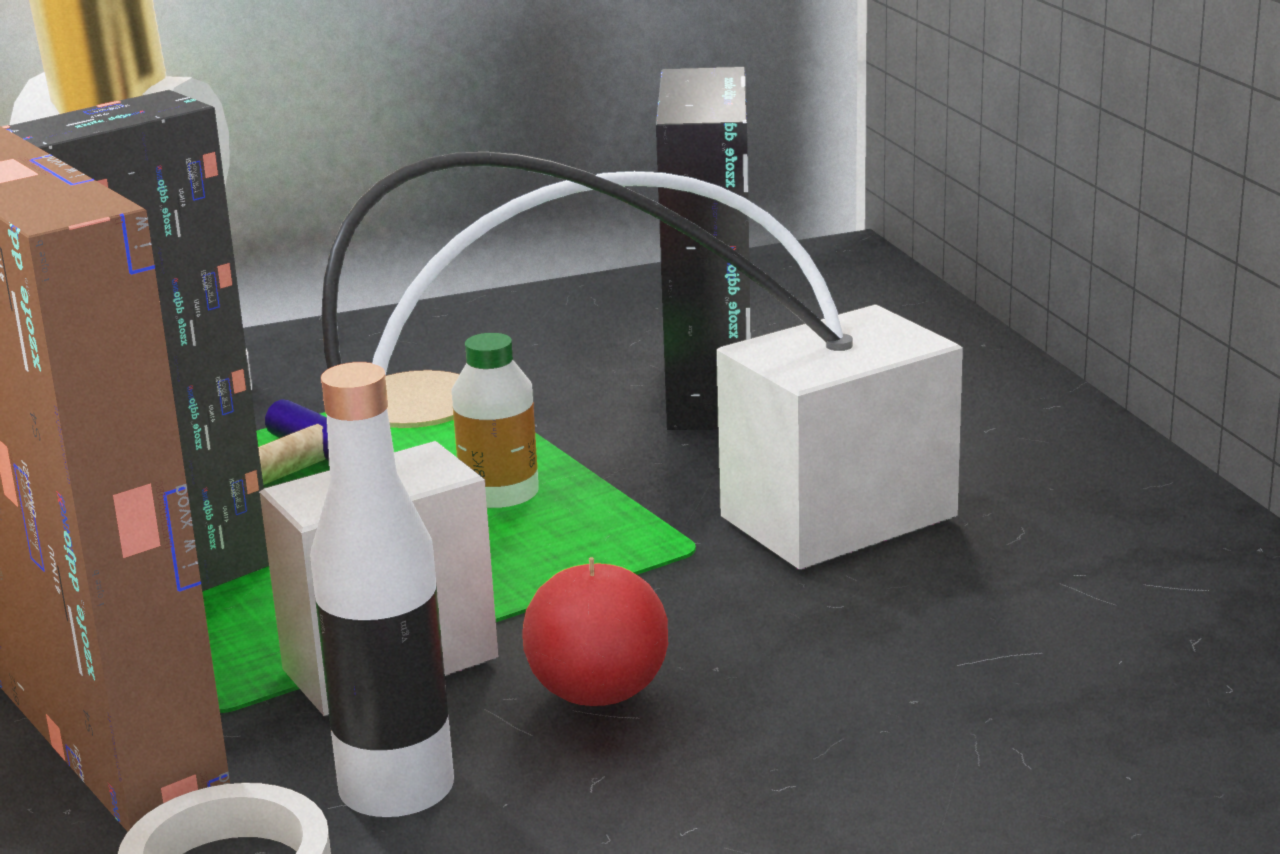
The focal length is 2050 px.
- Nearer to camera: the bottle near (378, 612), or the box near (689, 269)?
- the bottle
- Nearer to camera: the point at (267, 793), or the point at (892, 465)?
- the point at (267, 793)
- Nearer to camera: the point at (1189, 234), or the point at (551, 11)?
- the point at (1189, 234)
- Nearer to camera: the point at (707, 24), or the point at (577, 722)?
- the point at (577, 722)
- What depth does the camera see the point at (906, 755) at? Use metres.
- 1.07 m
